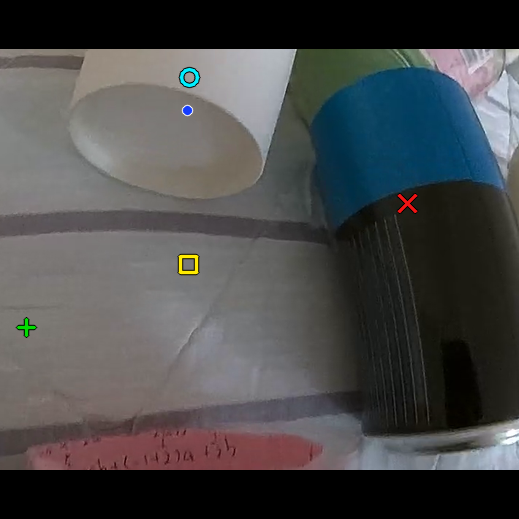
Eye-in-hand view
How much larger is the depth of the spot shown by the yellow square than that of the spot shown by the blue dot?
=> ~31 millimetres
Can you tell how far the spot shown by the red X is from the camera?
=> ~123 millimetres
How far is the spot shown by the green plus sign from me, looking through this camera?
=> ~105 millimetres
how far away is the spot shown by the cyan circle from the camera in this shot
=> ~98 millimetres
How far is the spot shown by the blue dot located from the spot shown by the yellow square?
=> ~49 millimetres
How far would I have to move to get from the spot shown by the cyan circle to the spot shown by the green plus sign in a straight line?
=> ~76 millimetres
